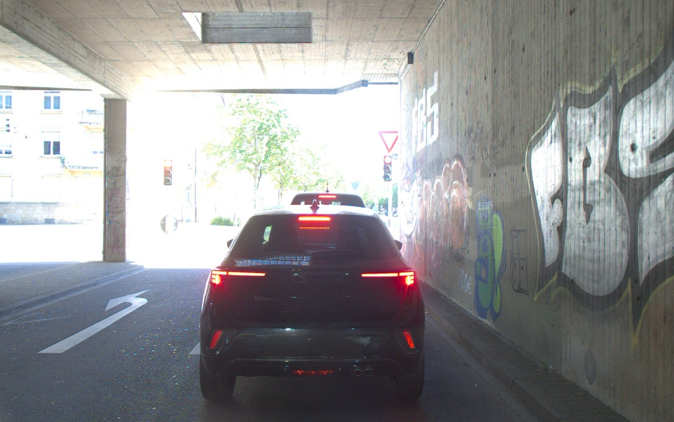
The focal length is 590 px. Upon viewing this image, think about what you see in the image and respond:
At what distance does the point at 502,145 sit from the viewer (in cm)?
714

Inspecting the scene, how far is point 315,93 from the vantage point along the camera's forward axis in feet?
57.7

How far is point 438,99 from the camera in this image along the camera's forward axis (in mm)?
10983

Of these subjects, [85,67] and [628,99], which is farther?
[85,67]

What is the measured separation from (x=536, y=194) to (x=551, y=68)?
3.97 feet

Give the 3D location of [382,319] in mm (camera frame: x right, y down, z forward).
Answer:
(328, 734, 4242)

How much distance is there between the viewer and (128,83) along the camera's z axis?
15.4m

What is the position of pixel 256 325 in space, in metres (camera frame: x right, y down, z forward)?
(-0.58, 0.78, 4.29)

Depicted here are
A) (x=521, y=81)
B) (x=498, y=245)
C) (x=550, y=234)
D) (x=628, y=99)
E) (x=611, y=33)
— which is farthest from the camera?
(x=498, y=245)

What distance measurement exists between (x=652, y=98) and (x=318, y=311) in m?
2.67

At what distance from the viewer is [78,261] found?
1628 centimetres

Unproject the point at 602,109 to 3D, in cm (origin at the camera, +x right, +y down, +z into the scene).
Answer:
(210, -76, 468)

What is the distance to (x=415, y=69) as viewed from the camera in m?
13.5

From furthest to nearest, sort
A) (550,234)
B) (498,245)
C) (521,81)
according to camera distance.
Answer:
(498,245), (521,81), (550,234)

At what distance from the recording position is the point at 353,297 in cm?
433

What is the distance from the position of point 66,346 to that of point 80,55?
7.66 m

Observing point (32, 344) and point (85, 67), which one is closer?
point (32, 344)

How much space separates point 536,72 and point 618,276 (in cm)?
247

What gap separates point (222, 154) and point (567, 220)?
52.0 meters

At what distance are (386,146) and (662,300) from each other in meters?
16.1

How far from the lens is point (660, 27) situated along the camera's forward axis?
153 inches

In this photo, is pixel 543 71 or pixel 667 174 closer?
pixel 667 174

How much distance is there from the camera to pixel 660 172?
3.87m
